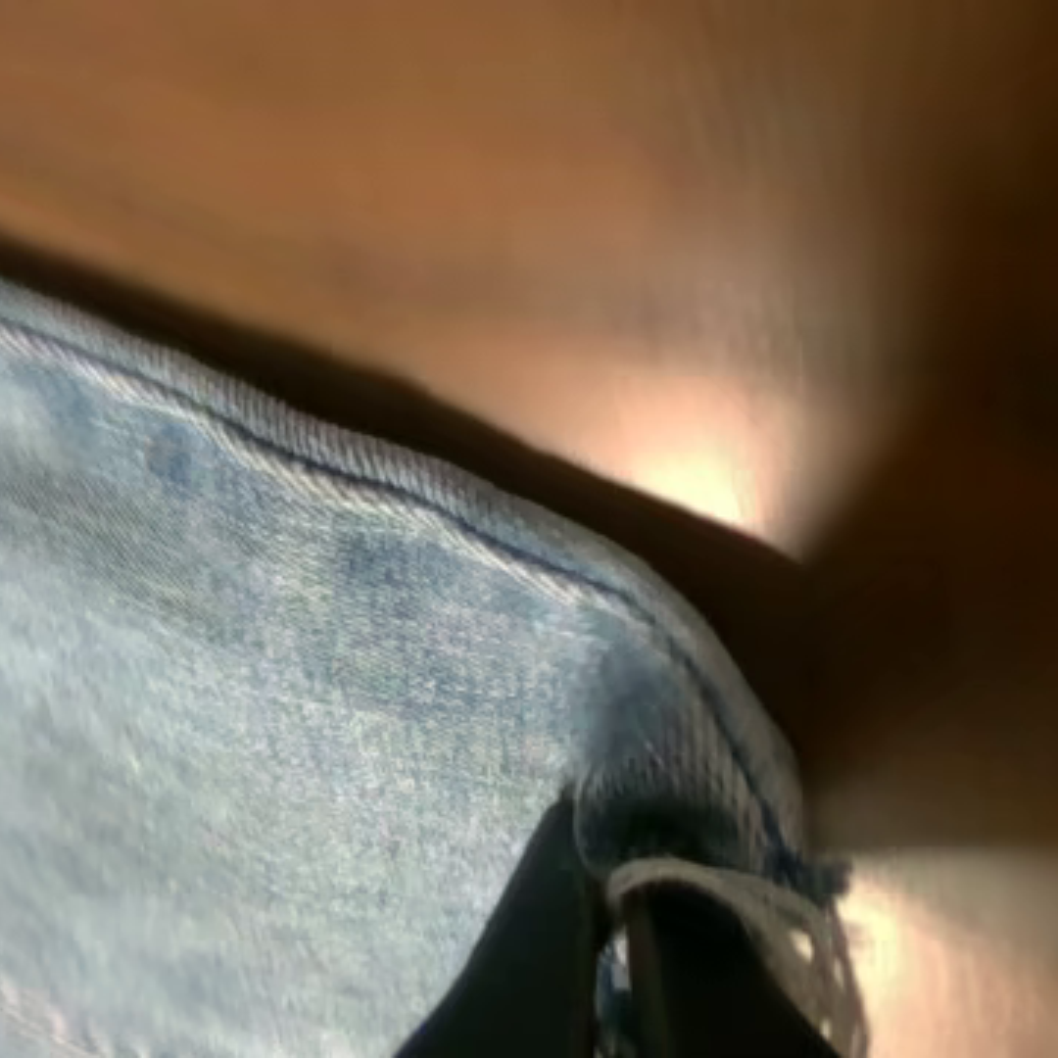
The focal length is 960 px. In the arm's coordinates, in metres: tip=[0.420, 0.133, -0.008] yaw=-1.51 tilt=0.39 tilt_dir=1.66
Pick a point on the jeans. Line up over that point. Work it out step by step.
Jeans: pixel (160, 677)
Where the gripper would land: (604, 872)
Gap right in the image: about -0.057 m
Gap up in the image: about 0.008 m
Image right, in the arm's axes = (cos(yaw), sin(yaw)) = (cos(-1.51), sin(-1.51)) = (0.061, -0.998)
Image up, in the arm's axes = (-sin(yaw), cos(yaw)) = (0.998, 0.061)
Move = gap right * image right + gap up * image up = -0.057 * (0.061, -0.998) + 0.008 * (0.998, 0.061) = (0.005, 0.057) m
New position = tip + move = (0.420, 0.133) + (0.005, 0.057) = (0.425, 0.190) m
Length of the move = sqrt(0.005^2 + 0.057^2) = 0.057 m
Lined up to begin with (within 0.02 m)? 0.057 >= 0.02, so no
